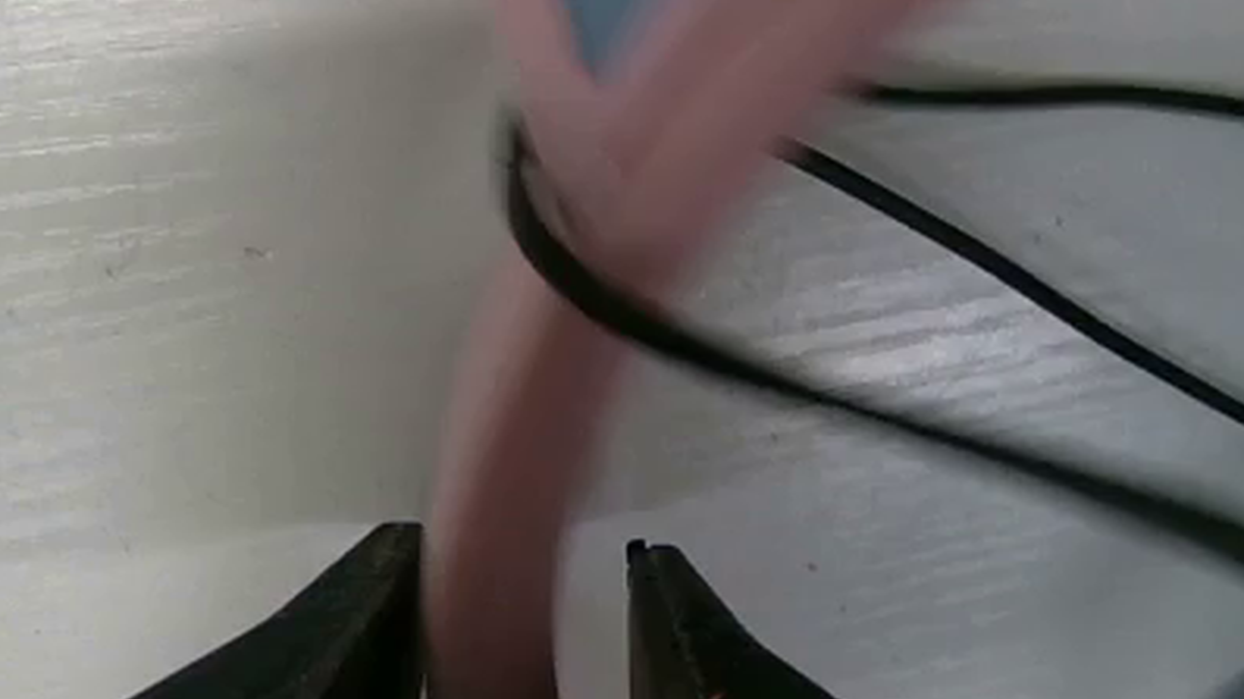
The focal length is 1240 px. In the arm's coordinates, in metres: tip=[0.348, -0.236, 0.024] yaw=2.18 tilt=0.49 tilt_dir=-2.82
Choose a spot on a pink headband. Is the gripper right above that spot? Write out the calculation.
Pink headband: pixel (524, 443)
Going straight down, the gripper lands at: (520, 559)
Gap right in the image ≈ 0.000 m
Gap up in the image ≈ 0.017 m
Image right, in the arm's axes = (cos(yaw), sin(yaw)) = (cos(2.18), sin(2.18)) = (-0.572, 0.820)
Image up, in the arm's axes = (-sin(yaw), cos(yaw)) = (-0.820, -0.572)
Move = gap right × image right + gap up × image up = 0.000 × (-0.572, 0.820) + 0.017 × (-0.820, -0.572) = (-0.014, -0.010) m
Goal = tip + move = (0.348, -0.236) + (-0.014, -0.010) = (0.334, -0.246) m
Distance to move = √((-0.014)² + (-0.010)²) = 0.017 m
Lined up (within 0.02 m)? 0.017 < 0.02, so yes
